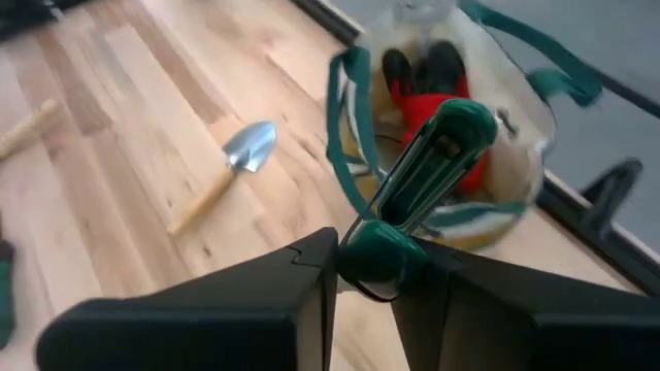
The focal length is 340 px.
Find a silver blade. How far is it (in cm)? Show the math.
Pixel: (249, 147)
Edge pixels: (232, 166), (273, 124)
Apparent size = √((273 - 232)² + (166 - 124)²) = 59 px
Real size ≈ 7.3 cm
Depth = focal length · real size / apparent size = 340 · 7.3 / 59 = 42.1 cm
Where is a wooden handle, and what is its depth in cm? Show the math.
Pixel: (204, 200)
Edge pixels: (171, 234), (234, 171)
Apparent size = √((234 - 171)² + (234 - 171)²) = 89 px
Real size ≈ 9.3 cm
Depth = focal length · real size / apparent size = 340 · 9.3 / 89 = 35.5 cm
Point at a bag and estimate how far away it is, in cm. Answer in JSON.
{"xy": [466, 226], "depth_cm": 22.1}
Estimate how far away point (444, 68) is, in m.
0.29
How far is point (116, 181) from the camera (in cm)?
38.6
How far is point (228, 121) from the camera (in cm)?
42.3
